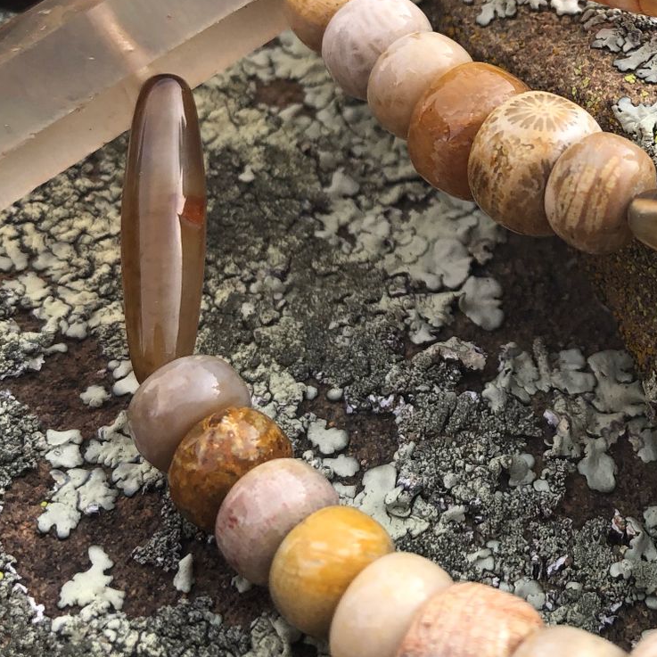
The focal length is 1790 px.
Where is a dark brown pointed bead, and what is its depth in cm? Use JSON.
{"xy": [162, 225], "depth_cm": 15.1}
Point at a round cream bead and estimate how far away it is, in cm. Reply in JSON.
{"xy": [380, 617], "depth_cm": 13.4}
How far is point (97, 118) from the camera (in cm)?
16.1
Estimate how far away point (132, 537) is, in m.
0.145
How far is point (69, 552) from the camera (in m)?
0.143
